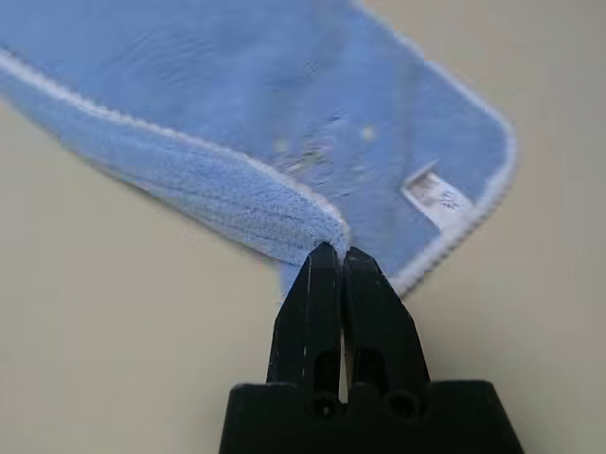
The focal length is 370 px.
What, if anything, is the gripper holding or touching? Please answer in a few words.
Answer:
The edge of a blue cloth.
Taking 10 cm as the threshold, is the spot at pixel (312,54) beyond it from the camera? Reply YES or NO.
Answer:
YES.
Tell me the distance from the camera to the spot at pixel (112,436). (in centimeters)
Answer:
12.6
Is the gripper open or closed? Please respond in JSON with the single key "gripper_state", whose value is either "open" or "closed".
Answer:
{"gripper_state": "closed"}
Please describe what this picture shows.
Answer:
A black two-fingered gripper is positioned at the edge of a blue cloth with pale stitched edging and a small white tag, which lies on a plain beige surface.
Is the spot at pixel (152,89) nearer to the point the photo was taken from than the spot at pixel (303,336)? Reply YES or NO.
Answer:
NO.
